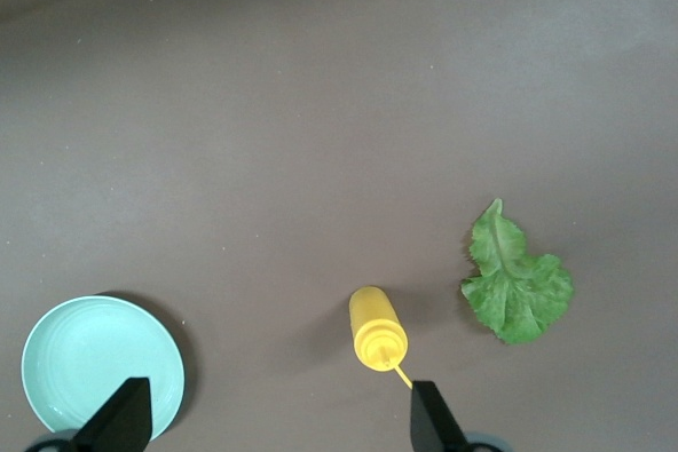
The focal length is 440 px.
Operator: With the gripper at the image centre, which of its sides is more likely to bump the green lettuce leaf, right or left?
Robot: right
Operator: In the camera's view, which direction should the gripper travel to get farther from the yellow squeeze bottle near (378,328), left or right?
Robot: left
